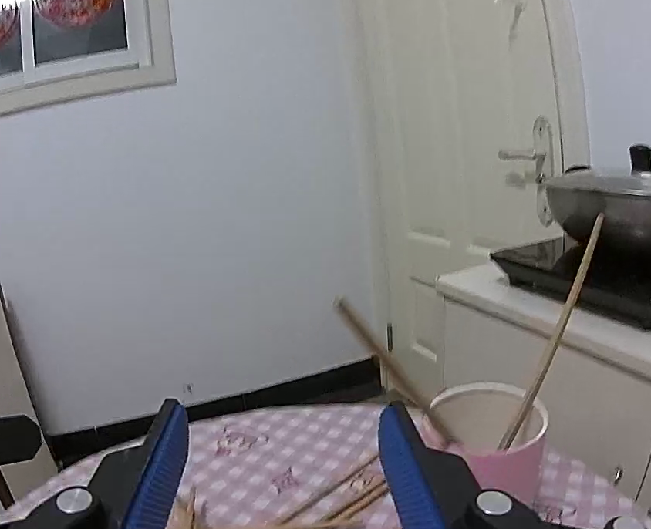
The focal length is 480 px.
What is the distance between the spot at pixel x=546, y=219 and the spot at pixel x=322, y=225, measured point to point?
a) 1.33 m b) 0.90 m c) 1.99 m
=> b
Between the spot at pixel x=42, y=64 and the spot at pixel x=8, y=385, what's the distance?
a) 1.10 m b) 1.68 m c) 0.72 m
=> a
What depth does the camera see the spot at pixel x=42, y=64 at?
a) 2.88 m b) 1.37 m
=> b
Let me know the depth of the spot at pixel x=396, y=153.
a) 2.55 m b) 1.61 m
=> b
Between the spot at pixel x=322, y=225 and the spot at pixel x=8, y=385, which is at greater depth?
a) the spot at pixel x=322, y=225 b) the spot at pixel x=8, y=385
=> a
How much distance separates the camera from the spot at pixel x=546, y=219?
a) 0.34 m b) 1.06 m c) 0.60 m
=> b
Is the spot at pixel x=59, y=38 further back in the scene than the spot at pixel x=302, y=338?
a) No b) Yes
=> a
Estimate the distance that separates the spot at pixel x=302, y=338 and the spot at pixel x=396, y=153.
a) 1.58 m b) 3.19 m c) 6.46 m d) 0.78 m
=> d
